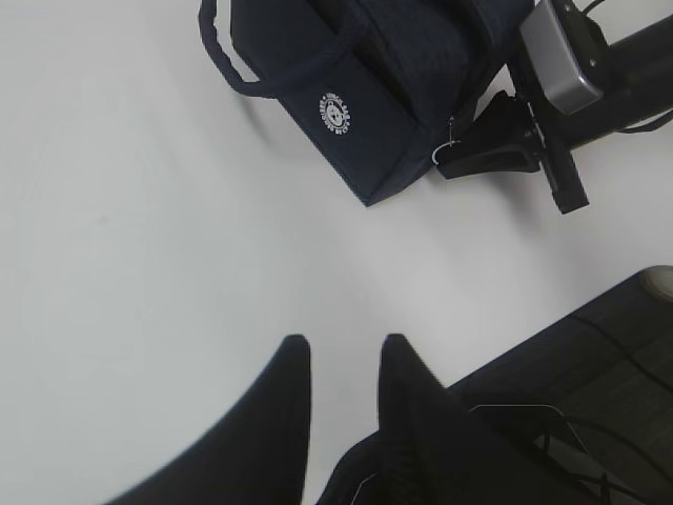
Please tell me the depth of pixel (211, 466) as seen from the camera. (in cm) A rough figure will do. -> 7
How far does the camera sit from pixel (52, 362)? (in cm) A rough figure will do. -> 41
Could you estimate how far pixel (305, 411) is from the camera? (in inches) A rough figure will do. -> 4
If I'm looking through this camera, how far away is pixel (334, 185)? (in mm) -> 470
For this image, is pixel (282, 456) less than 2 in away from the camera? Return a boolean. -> false
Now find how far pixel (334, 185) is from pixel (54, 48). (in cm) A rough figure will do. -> 29
